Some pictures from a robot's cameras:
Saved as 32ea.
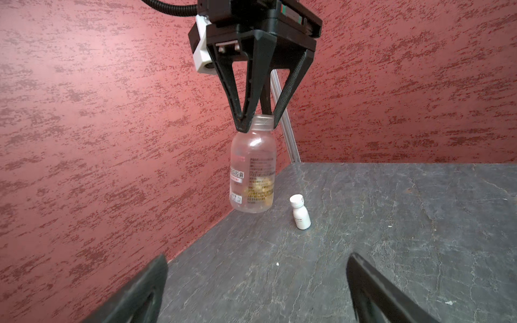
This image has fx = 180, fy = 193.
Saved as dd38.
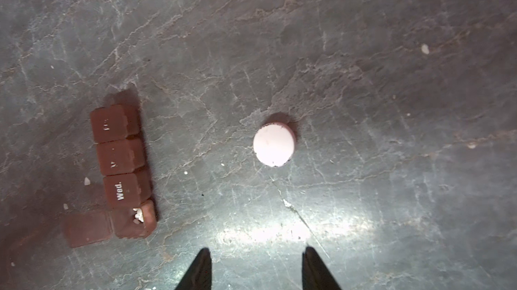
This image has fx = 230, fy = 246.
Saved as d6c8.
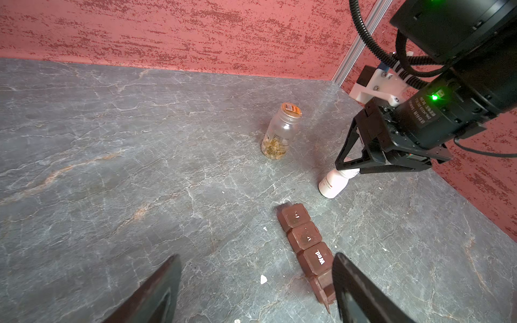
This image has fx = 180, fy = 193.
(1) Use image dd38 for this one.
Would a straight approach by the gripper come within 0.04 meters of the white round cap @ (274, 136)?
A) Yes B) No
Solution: A) Yes
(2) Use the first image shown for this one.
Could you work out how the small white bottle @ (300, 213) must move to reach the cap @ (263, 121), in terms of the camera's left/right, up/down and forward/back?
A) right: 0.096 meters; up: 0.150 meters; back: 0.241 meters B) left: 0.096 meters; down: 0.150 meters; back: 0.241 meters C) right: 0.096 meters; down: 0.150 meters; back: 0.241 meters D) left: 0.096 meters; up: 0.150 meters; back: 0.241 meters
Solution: D) left: 0.096 meters; up: 0.150 meters; back: 0.241 meters
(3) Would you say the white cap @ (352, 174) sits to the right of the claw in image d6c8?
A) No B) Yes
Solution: B) Yes
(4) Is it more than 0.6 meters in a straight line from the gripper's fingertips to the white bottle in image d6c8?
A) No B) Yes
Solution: A) No
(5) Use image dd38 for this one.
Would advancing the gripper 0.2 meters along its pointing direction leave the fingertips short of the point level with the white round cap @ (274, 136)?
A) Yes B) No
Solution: B) No
